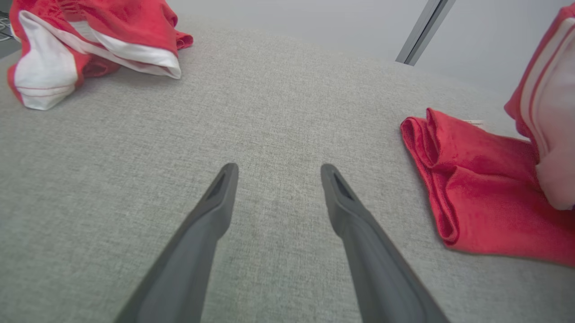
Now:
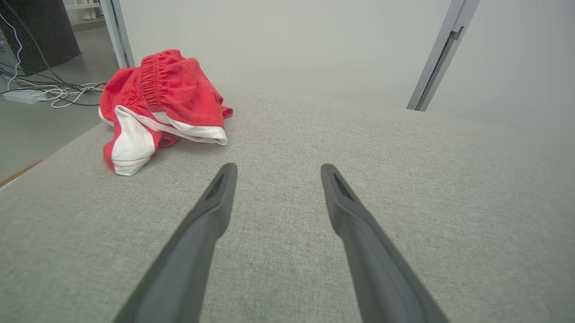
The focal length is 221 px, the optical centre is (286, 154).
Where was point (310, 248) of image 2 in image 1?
[279, 207]
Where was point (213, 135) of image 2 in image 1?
[158, 61]
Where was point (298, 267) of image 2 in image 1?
[263, 229]
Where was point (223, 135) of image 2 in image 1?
[173, 63]
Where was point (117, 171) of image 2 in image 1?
[26, 103]
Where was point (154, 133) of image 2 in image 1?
[79, 54]
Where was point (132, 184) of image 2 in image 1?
[47, 121]
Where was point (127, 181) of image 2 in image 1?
[40, 117]
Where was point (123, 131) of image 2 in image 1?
[32, 48]
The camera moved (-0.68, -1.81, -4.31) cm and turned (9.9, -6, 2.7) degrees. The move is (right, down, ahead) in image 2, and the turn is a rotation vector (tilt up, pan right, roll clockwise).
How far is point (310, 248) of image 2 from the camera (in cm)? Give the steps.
In image 1: (279, 207)
Lens distortion: small
With the camera's turn undone = (279, 207) rotated by (-9.9, 6, -2.7) degrees = (306, 250)
Disparity in x = 306 - 310 = -4 px, too small to triangulate
Estimated depth ≈ 17.4 cm
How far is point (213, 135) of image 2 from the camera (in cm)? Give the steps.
In image 1: (158, 61)
Lens distortion: small
With the camera's turn undone = (158, 61) rotated by (-9.9, 6, -2.7) degrees = (190, 112)
Disparity in x = 190 - 213 = -23 px
Pixels from centre = 190 - 286 = -96 px
Depth = (focal length · move right - pixels from centre · move ahead) / disparity = (221 · (-0.68) - (-96) · (-4.31)) / (-23) = (-150.28 - 413.76) / (-23) = -564.04 / (-23) = 24.5 cm
